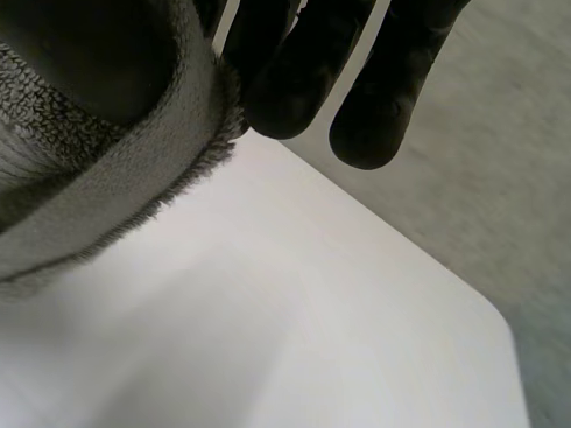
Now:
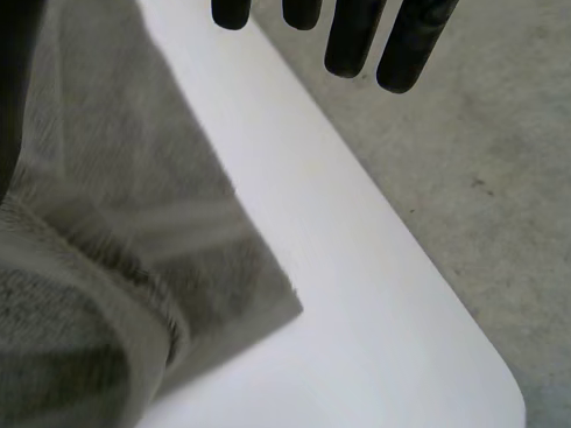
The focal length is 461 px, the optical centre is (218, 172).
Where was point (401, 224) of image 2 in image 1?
[361, 207]
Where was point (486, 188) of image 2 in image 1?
[421, 155]
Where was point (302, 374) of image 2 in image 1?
[322, 389]
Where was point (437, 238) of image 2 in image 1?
[395, 209]
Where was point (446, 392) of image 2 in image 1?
[442, 347]
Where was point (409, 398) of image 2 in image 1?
[414, 368]
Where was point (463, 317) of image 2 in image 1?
[438, 271]
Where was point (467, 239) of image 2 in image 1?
[420, 202]
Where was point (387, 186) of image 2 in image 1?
[339, 177]
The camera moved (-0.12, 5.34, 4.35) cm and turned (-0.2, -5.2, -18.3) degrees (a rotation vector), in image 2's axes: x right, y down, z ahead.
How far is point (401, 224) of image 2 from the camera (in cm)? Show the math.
Same point in image 1: (361, 207)
Lens distortion: small
With the camera's turn undone = (361, 207) rotated by (0.2, 5.2, 18.3) degrees = (389, 258)
Shift in y = 258 − 224 = 34 px
Pixels from centre = 258 − 172 = 86 px
Depth = (focal length × move down − pixels from centre × move ahead) / shift = (461 × 5.34 − 86 × 4.35) / 34 = (2461.74 − 374.1) / 34 = 2087.64 / 34 = 61.4 cm
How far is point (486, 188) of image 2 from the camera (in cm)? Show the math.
Same point in image 1: (421, 155)
Lens distortion: small
With the camera's turn undone = (421, 155) rotated by (0.2, 5.2, 18.3) degrees = (467, 227)
Shift in y = 227 − 188 = 39 px
Pixels from centre = 227 − 172 = 55 px
Depth = (focal length × move down − pixels from centre × move ahead) / shift = (461 × 5.34 − 55 × 4.35) / 39 = (2461.74 − 239.25) / 39 = 2222.49 / 39 = 57.0 cm
